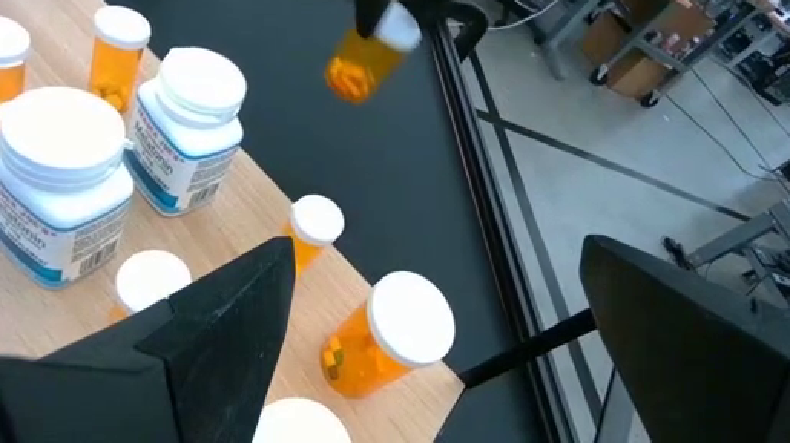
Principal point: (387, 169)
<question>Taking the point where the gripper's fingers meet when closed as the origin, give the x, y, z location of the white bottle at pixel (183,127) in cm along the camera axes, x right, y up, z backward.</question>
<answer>(-10.7, 3.8, -12.3)</answer>
